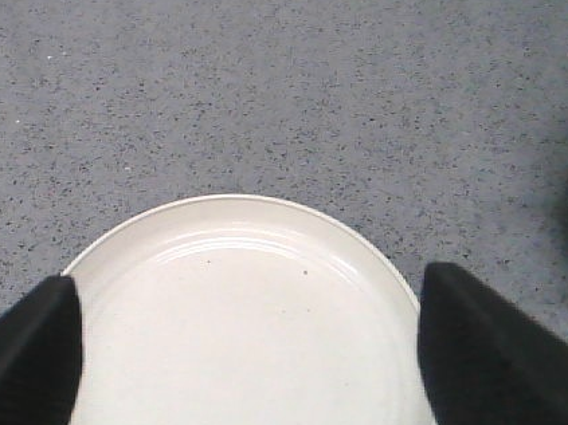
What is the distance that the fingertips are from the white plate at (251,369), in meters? approximately 0.229 meters
